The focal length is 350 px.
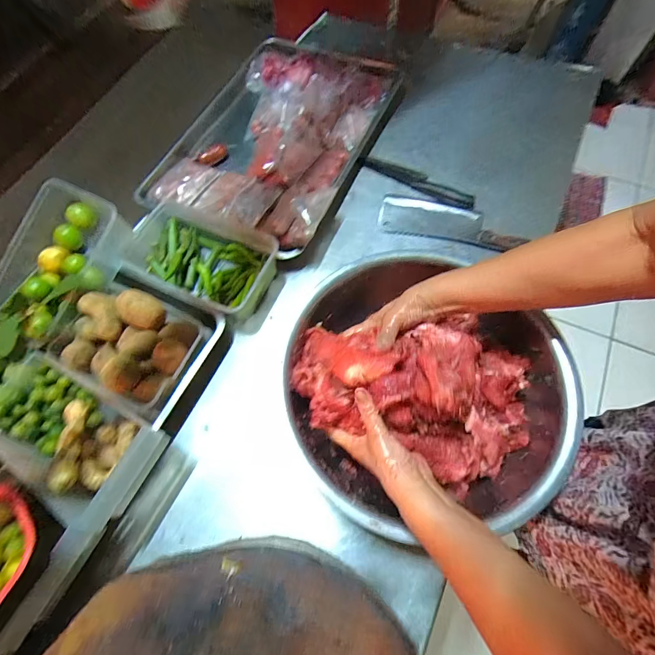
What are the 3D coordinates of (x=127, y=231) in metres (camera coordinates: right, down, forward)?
(-0.361, -0.174, 0.625)

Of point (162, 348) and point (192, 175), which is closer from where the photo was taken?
point (162, 348)

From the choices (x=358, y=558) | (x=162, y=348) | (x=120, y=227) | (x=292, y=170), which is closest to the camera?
(x=358, y=558)

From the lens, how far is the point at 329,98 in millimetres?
783

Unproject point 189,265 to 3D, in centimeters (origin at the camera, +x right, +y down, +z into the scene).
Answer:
(-25.8, -11.8, 65.1)

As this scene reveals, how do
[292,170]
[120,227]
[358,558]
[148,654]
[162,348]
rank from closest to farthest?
1. [148,654]
2. [358,558]
3. [162,348]
4. [120,227]
5. [292,170]

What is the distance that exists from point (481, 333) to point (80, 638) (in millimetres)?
631

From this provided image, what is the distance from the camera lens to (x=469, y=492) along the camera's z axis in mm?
463

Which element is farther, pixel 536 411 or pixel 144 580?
pixel 536 411

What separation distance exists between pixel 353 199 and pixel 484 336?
1.255ft

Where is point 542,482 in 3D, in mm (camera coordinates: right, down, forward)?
(244, 175, 409)

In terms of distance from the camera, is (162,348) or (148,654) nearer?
(148,654)

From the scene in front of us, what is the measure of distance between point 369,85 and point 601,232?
66.1 cm

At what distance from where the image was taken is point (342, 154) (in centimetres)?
73.6

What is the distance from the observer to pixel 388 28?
1049 mm

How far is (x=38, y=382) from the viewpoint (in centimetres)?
56.1

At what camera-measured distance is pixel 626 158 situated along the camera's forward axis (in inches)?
59.72

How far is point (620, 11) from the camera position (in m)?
1.249

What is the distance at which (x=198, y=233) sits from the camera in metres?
0.684

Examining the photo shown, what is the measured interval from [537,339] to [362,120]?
0.573 meters

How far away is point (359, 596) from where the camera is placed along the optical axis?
1.298 ft

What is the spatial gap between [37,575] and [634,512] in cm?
61.2

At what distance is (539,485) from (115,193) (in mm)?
1834
